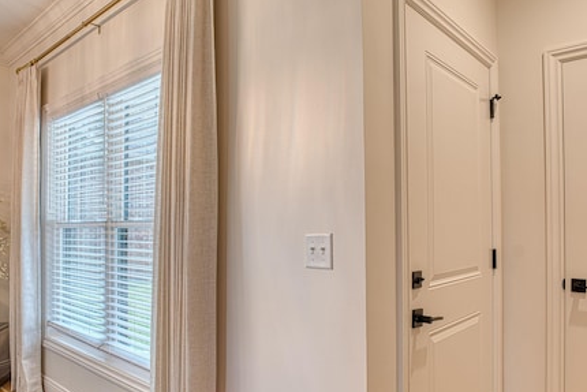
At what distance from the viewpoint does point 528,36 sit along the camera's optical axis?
7.18 ft

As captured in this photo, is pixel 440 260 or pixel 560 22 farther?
pixel 560 22

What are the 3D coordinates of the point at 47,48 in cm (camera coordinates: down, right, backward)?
(-111, -186, -337)

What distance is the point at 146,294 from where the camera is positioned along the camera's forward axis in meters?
2.27

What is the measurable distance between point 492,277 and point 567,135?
2.73 feet

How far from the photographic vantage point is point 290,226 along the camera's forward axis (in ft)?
5.16

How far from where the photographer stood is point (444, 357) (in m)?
1.70

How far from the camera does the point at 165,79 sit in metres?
1.96

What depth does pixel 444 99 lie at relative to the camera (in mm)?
1800

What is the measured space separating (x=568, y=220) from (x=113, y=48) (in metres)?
2.74

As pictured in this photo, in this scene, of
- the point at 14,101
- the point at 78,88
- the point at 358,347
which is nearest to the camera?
the point at 358,347

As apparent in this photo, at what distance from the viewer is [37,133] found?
332 centimetres

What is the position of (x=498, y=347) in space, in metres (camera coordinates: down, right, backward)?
(0.84, 1.14, -2.15)

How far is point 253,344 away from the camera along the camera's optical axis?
5.53 feet

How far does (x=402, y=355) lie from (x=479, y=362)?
33.1 inches

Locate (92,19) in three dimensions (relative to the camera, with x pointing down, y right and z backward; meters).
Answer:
(-1.06, -1.21, -2.69)

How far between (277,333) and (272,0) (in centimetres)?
132

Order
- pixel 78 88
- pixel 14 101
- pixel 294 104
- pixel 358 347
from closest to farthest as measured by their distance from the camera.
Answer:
pixel 358 347
pixel 294 104
pixel 78 88
pixel 14 101

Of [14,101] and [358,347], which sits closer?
[358,347]

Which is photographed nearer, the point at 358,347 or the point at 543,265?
the point at 358,347

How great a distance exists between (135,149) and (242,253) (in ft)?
3.57

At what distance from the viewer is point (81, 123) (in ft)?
9.82

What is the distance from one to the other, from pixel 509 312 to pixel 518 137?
0.97 m
